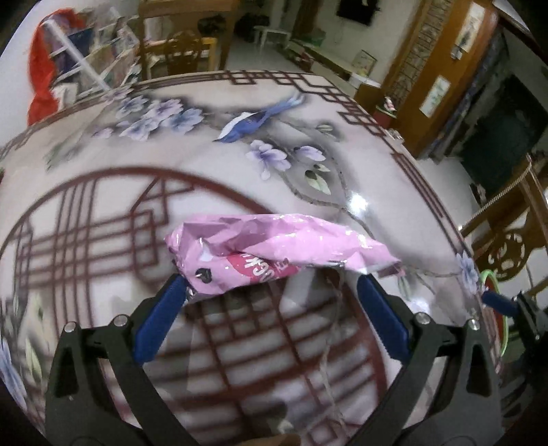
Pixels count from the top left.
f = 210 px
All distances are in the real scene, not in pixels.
the spot at [397, 301] → the spot at [400, 202] length:
18cm
crumpled pink plastic wrapper position in the image:
[274, 247]
the spot at [156, 234] z distance from camera:
14cm
